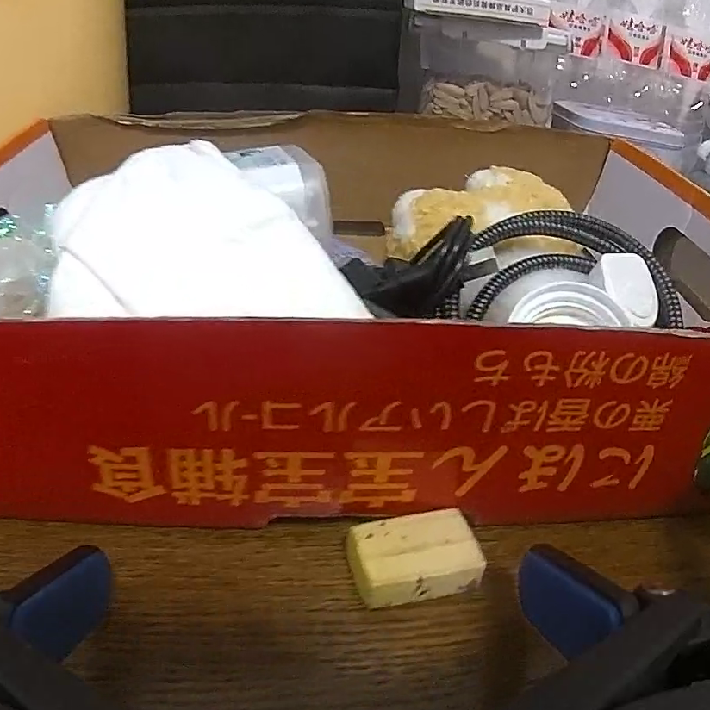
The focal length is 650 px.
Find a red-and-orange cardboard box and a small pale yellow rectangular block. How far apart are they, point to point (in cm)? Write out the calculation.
Red-and-orange cardboard box: pixel (140, 420), depth ≈ 14.9 cm
Small pale yellow rectangular block: pixel (417, 557), depth ≈ 15.8 cm
Offset in the image plane ≈ 7.6 cm
Depth offset = 15.8 - 14.9 = 0.9 cm
Straight-line distance = sqrt(offset in the image plane^2 + depth offset^2) = sqrt(7.6^2 + 0.9^2) = 7.7 cm
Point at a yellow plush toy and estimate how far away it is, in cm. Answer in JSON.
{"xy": [494, 191], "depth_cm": 24.8}
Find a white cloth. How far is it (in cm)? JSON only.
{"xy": [173, 234], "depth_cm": 17.5}
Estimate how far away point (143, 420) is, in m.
0.149
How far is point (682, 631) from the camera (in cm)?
7.8
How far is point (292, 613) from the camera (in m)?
0.157
